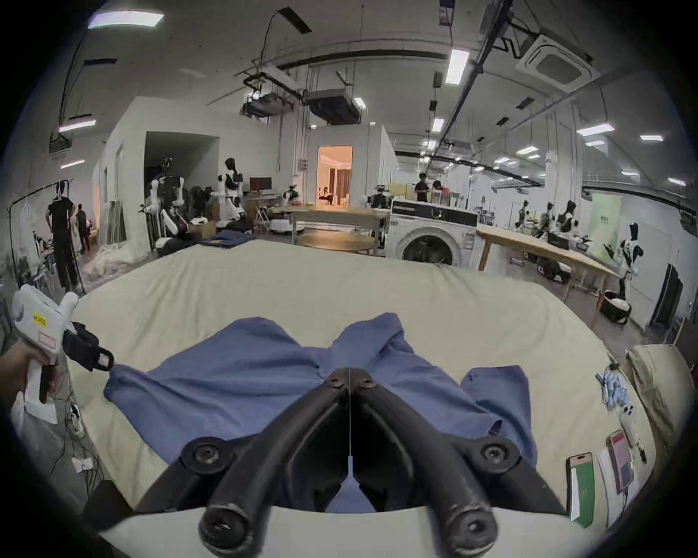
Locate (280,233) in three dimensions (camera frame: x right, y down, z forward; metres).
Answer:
(-1.377, -0.908, 3.921)

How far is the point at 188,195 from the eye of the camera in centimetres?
355.3

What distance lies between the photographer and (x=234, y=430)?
20.3cm

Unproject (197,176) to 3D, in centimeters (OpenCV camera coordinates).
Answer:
(-389.7, -264.1, 393.4)

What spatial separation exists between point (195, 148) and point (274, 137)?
94.91 inches

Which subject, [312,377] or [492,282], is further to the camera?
[492,282]

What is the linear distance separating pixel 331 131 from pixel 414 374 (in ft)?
22.806

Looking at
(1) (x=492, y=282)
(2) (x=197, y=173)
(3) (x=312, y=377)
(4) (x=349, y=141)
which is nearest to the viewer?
(3) (x=312, y=377)

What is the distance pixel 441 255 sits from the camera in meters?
1.343

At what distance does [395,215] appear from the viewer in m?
1.268

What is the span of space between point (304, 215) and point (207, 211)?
12.615 ft

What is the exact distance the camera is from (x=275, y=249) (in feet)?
3.307

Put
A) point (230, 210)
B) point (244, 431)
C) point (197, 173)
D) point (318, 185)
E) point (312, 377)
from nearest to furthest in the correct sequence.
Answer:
point (244, 431)
point (312, 377)
point (230, 210)
point (197, 173)
point (318, 185)

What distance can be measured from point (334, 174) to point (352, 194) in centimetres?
102.0

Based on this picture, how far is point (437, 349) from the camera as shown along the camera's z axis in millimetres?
395

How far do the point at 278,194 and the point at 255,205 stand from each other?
1274 mm

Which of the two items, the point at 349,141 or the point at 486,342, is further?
the point at 349,141

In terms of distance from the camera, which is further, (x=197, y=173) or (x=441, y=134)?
(x=441, y=134)

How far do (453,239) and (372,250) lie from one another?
70.6cm

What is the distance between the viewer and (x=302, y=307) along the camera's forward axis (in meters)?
0.521

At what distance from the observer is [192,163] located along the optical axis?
3813mm

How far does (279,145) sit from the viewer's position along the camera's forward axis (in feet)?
16.904

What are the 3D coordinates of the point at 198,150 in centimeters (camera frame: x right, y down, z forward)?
(-384.4, -327.3, 366.2)
